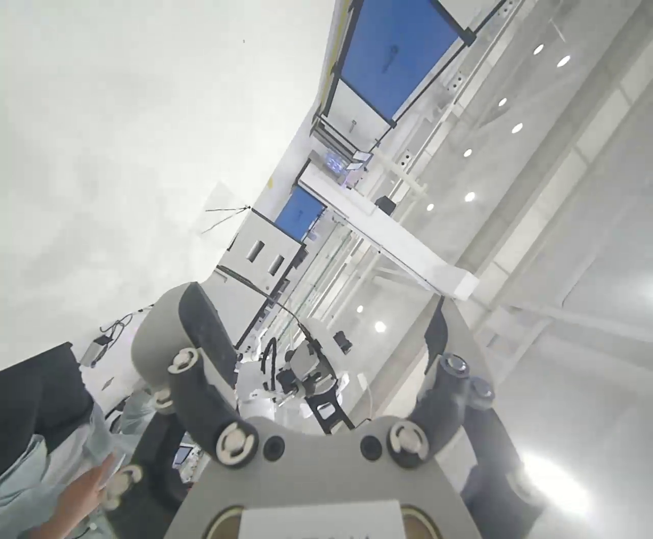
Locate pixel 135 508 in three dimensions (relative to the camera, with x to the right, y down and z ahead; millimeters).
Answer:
(-50, 59, 58)

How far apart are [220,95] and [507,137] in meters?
5.14

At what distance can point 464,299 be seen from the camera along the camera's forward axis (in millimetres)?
3264

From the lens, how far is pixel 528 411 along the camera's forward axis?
248.8 centimetres

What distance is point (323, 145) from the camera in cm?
357.2

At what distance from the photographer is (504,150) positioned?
364.1cm

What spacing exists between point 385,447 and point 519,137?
515.4 centimetres

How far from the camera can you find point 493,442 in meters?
0.07

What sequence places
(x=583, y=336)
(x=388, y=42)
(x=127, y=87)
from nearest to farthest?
(x=127, y=87) → (x=388, y=42) → (x=583, y=336)

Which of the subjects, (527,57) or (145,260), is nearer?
(145,260)

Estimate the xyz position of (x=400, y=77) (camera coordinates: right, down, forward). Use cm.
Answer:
(70.5, -188.9, 208.2)

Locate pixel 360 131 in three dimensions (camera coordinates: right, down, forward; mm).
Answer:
(497, -2025, 3038)

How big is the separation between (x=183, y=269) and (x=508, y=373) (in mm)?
3608

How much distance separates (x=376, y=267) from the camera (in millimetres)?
4818

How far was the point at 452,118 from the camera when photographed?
4.28m

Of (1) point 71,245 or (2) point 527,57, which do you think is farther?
(2) point 527,57

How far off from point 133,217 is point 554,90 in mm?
5569

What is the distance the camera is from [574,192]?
2.84 metres

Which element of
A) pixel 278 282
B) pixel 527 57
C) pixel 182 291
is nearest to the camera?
pixel 182 291

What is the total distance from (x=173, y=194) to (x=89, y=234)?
0.11 meters

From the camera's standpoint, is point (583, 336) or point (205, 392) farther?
point (583, 336)

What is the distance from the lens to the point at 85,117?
137mm

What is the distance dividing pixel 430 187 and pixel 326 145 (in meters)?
2.38
